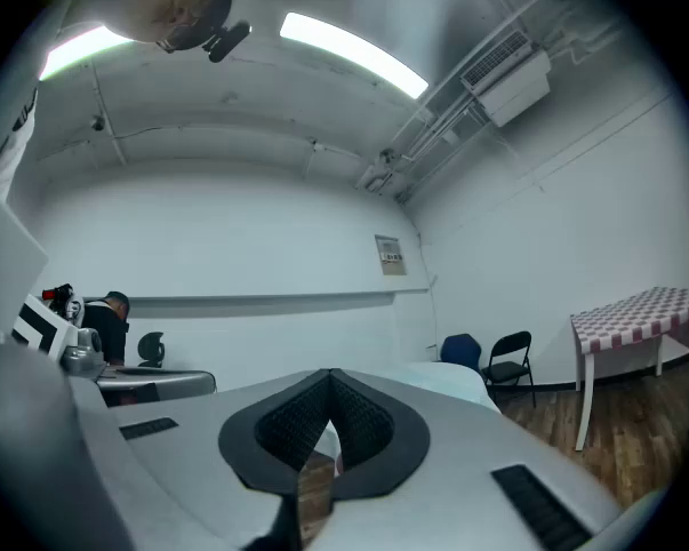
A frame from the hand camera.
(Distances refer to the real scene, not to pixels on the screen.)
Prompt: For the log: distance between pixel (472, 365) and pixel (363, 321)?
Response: 1.27 m or so.

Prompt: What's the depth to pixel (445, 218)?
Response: I'd say 2.16 m.

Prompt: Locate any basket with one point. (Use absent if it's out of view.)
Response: absent

